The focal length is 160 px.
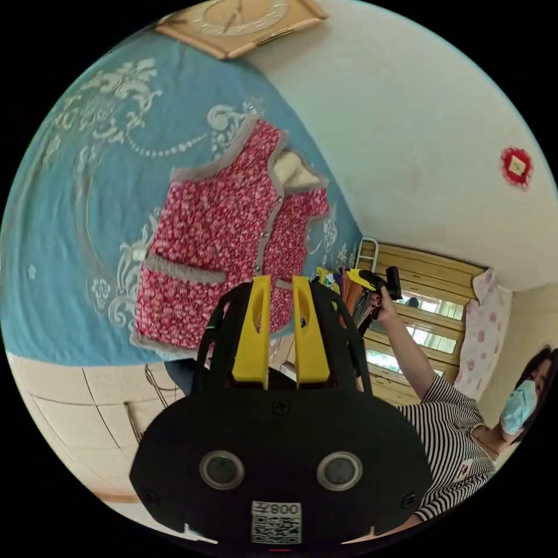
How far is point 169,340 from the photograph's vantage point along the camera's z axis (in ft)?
0.926

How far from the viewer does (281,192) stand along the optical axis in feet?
1.366

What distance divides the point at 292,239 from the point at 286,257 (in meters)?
0.065

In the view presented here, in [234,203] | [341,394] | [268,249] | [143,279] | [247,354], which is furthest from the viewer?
[268,249]

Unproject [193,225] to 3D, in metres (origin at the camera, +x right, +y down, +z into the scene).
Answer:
(-0.173, -0.116, 0.282)

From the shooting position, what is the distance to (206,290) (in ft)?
1.097

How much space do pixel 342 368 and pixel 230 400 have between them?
4.8 cm

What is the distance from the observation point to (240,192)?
0.342 metres

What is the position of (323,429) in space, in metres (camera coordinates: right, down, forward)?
(0.014, 0.047, 0.040)

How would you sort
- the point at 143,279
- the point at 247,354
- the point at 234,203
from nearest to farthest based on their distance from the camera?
the point at 247,354, the point at 143,279, the point at 234,203

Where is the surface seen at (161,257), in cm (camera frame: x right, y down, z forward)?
(-21.7, -5.0, 24.8)

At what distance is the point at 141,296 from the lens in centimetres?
23.0

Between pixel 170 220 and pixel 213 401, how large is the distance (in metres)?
0.309

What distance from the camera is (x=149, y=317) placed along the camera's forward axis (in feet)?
0.798

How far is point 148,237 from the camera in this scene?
0.228 metres

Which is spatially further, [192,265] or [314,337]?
[192,265]

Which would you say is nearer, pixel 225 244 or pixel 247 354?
pixel 247 354

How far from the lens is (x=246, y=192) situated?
351 millimetres

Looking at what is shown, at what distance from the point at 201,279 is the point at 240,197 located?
0.207 meters

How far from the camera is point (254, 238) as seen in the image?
16.33 inches

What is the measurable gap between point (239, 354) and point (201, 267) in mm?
298

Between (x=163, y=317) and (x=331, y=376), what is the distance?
1.062ft
